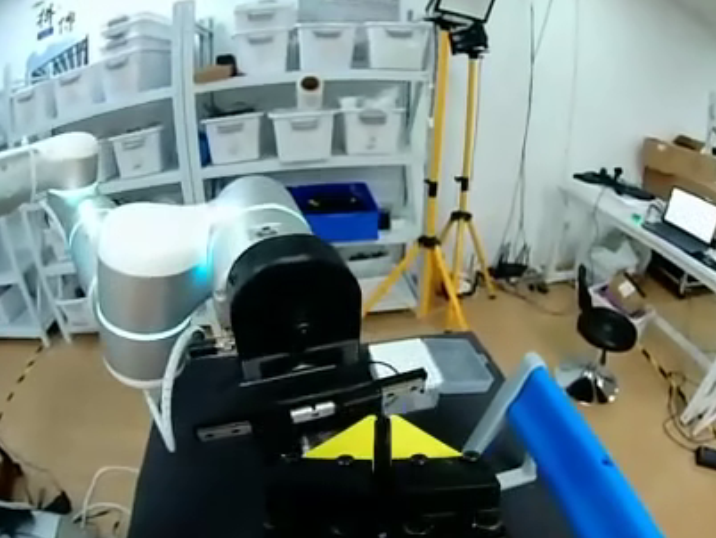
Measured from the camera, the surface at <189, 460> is 21 inches away.
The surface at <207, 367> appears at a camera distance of 29 inches.
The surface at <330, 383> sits 8 inches from the camera.
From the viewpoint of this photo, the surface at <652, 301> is 88 inches away.
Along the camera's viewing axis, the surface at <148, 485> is 19 inches out.
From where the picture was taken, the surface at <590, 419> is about 56 inches away.
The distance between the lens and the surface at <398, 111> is 64 inches.
